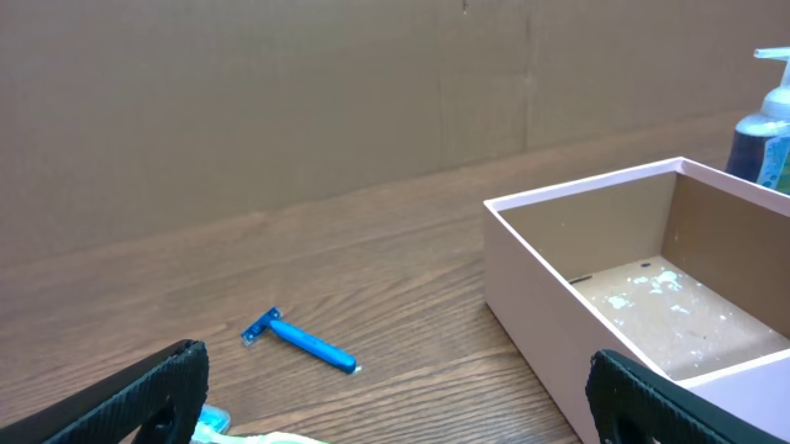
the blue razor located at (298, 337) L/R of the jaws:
left
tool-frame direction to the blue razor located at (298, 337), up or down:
down
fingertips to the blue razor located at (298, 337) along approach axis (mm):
189
